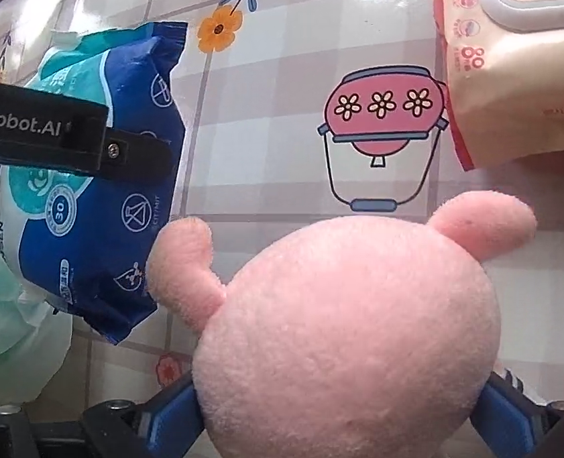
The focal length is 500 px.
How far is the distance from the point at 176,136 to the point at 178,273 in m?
0.102

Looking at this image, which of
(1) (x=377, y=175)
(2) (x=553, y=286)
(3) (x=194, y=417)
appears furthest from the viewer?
(1) (x=377, y=175)

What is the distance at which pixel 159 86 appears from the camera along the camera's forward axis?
0.195 metres

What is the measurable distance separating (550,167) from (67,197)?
0.613 feet

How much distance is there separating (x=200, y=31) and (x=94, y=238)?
0.155 meters

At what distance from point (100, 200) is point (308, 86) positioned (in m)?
0.112

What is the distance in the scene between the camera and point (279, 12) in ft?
0.820

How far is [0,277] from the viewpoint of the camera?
26.8cm

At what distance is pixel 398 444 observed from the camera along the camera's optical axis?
0.094 metres

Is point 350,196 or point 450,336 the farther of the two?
point 350,196

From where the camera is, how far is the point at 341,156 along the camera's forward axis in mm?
220

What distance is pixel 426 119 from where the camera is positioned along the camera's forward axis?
202mm

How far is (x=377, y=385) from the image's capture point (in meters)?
0.091

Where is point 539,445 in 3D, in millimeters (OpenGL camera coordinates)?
(43, -37, -71)

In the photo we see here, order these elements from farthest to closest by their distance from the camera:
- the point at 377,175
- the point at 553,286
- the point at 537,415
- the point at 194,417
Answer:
the point at 377,175 > the point at 553,286 > the point at 194,417 > the point at 537,415

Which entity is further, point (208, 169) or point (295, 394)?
point (208, 169)

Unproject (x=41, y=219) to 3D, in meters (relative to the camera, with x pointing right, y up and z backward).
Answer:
(-0.098, 0.005, -0.186)

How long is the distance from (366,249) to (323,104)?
14.2 centimetres

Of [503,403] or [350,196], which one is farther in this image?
[350,196]

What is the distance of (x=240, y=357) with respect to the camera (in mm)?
101

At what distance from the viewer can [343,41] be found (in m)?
0.227

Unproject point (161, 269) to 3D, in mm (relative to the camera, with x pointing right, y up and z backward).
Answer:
(-28, -9, -116)

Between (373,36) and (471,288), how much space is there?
158mm
